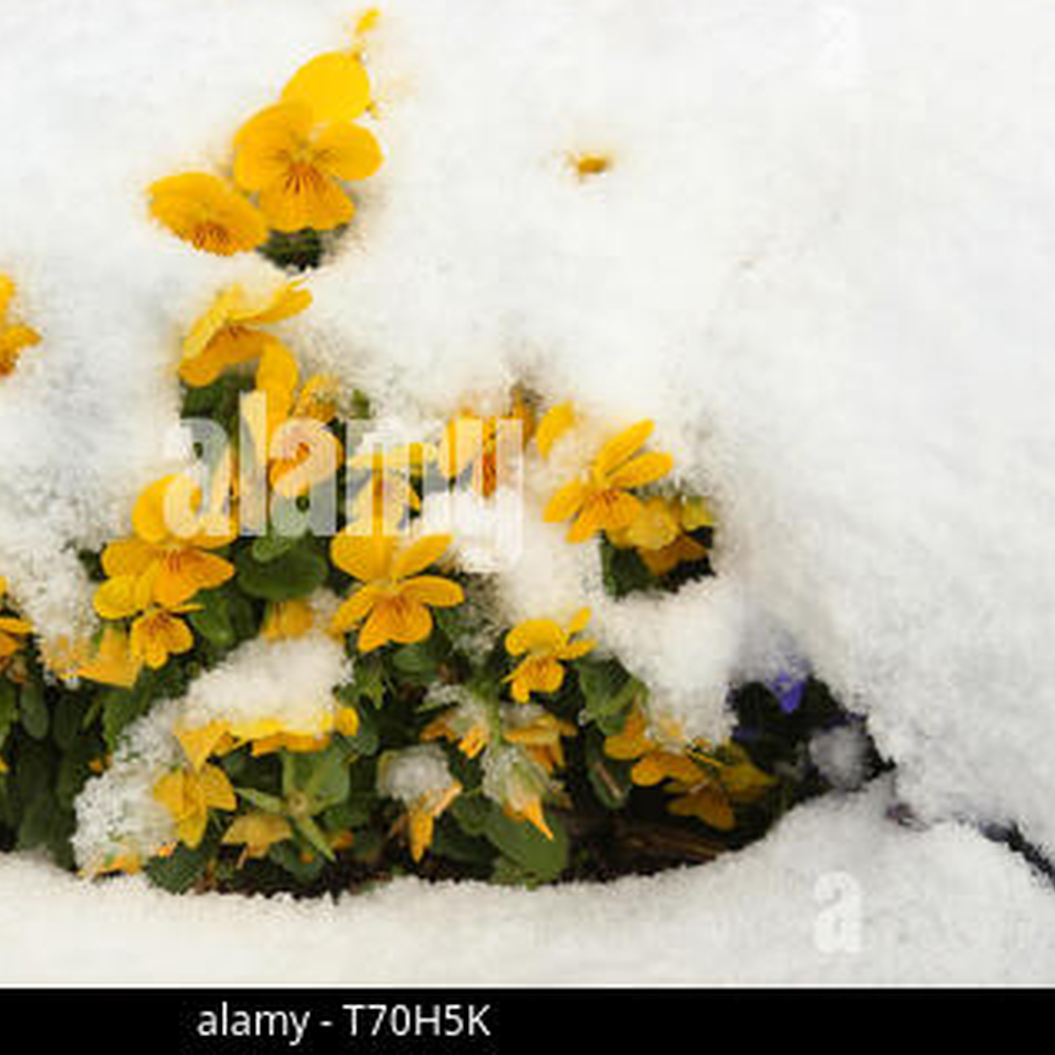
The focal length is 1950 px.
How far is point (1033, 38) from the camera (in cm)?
51.3
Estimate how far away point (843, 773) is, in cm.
51.9
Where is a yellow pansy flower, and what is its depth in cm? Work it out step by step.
Position in the image: (311, 148)
Opposite edges: (274, 227), (347, 54)
Size in the image = sqrt((347 - 274)^2 + (227 - 54)^2) = 188 px
True size ≈ 4.6 cm
Depth = focal length * true size / size in the image = 1950 * 4.6 / 188 = 47.7 cm
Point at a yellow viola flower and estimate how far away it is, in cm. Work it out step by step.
Position in the image: (291, 424)
Opposite edges: (274, 344), (307, 490)
Size in the image = sqrt((307 - 274)^2 + (490 - 344)^2) = 150 px
True size ≈ 3.6 cm
Depth = focal length * true size / size in the image = 1950 * 3.6 / 150 = 46.8 cm
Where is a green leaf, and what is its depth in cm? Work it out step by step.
Position in the image: (281, 574)
Opposite edges: (241, 577), (324, 570)
Size in the image = sqrt((324 - 241)^2 + (577 - 570)^2) = 83 px
True size ≈ 2.1 cm
Depth = focal length * true size / size in the image = 1950 * 2.1 / 83 = 49.3 cm
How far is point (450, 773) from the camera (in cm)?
52.1
